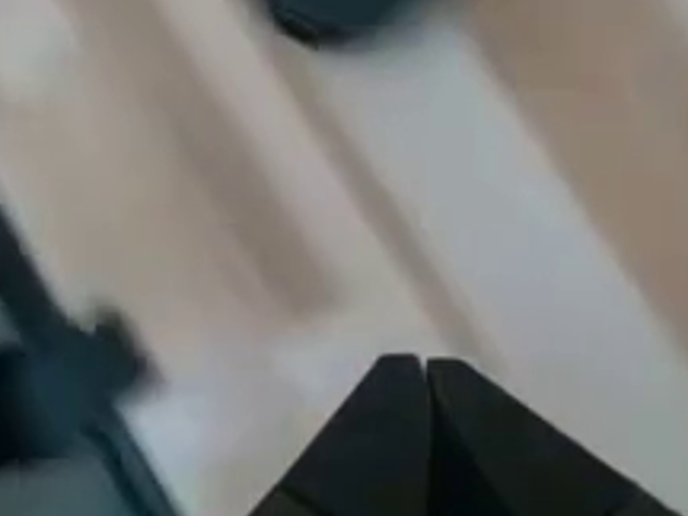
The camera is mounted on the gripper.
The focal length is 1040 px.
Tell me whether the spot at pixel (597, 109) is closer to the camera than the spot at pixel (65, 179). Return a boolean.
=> True
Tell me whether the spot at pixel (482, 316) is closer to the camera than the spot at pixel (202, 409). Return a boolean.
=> True
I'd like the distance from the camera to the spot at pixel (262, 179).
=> 25.9 cm
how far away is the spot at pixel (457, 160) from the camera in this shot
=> 23.4 cm
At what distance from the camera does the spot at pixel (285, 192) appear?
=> 25.7 cm
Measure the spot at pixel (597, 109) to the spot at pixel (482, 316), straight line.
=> 5.4 cm
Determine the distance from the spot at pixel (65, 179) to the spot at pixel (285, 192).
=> 7.1 cm
